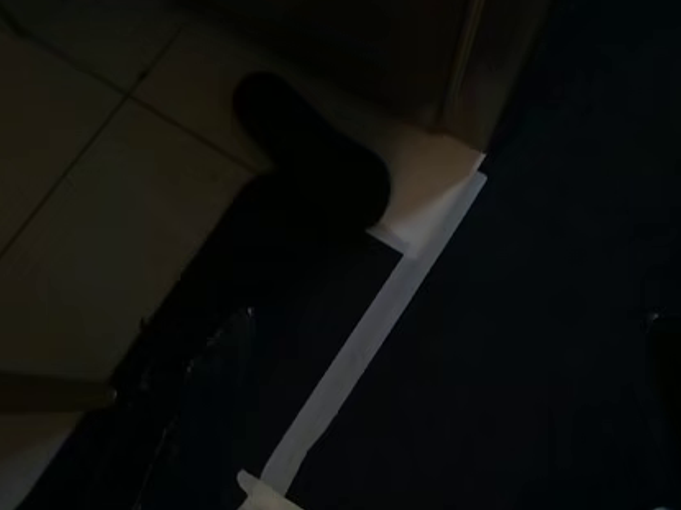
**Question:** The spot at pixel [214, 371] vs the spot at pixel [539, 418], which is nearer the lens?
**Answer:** In the comparison between the spot at pixel [214, 371] and the spot at pixel [539, 418], the closer to the camera is the spot at pixel [214, 371].

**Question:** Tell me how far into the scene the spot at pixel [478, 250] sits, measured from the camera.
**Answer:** The z-distance from the camera to the spot at pixel [478, 250] is 65.9 centimeters.

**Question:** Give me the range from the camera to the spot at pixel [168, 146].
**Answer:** The depth of the spot at pixel [168, 146] is 70.7 centimeters.

